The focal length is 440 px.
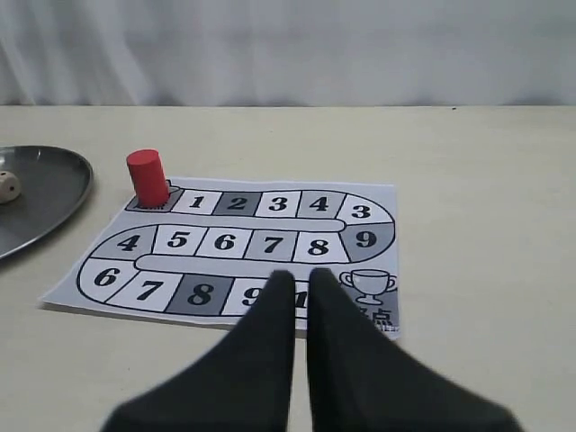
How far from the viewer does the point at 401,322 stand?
343 millimetres

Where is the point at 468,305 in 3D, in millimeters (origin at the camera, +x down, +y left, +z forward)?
(85, -144, 354)

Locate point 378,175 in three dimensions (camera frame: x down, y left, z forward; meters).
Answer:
(-0.027, -0.108, 0.523)

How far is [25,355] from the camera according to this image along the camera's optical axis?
338 millimetres

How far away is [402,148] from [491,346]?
1.008 ft

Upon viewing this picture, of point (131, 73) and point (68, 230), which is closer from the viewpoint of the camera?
point (68, 230)

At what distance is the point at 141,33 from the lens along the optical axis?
68.6 cm

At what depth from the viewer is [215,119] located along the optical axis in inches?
27.02

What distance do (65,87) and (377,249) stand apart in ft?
2.04

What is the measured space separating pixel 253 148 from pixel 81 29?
35.2 cm

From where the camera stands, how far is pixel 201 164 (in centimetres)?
56.9

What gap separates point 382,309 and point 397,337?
28 millimetres

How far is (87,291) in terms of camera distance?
390 millimetres

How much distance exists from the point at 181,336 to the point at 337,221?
0.19 meters

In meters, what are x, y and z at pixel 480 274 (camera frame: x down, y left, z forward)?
(0.065, -0.165, 0.381)

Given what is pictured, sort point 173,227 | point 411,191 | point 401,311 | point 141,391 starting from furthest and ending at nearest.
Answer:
point 411,191 > point 173,227 > point 401,311 > point 141,391

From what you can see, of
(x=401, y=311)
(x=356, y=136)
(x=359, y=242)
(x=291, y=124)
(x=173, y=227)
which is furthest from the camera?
(x=291, y=124)

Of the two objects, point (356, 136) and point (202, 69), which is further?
point (202, 69)

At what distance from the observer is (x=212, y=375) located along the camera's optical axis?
0.217 ft

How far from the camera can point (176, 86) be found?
0.73m

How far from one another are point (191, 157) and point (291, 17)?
0.819ft

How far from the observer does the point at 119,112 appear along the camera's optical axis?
28.71 inches

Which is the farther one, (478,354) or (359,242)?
(359,242)
